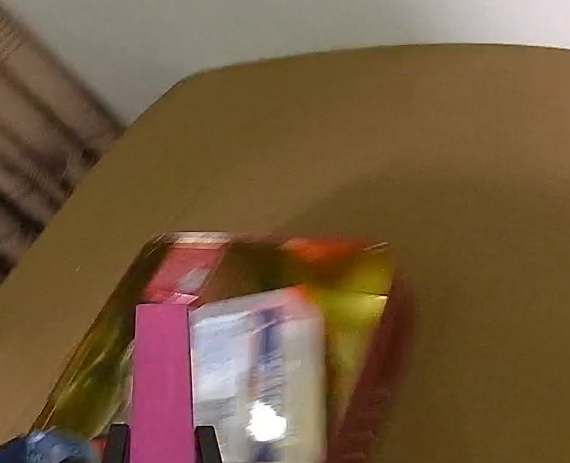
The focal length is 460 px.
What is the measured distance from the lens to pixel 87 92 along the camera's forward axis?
92.7cm

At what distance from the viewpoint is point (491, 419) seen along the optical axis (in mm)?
190

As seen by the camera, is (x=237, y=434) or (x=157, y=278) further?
(x=157, y=278)

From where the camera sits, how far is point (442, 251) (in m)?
0.27

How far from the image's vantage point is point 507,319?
223 mm

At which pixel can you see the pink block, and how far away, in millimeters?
(160, 412), 101 millimeters

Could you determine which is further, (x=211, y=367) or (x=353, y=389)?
(x=211, y=367)

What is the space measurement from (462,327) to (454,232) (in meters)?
0.07

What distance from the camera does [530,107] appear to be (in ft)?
1.07

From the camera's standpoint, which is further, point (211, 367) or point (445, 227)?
point (445, 227)

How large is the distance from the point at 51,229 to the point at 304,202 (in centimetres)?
39.0

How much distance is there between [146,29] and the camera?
66.4cm

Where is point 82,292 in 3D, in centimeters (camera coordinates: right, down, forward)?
(-19.8, 5.7, 41.8)

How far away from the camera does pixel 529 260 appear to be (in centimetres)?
24.1

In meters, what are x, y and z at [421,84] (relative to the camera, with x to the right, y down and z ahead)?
(0.134, -0.140, 0.408)

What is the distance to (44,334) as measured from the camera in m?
0.40

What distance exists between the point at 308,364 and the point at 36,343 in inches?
12.44

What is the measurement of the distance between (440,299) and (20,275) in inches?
19.92
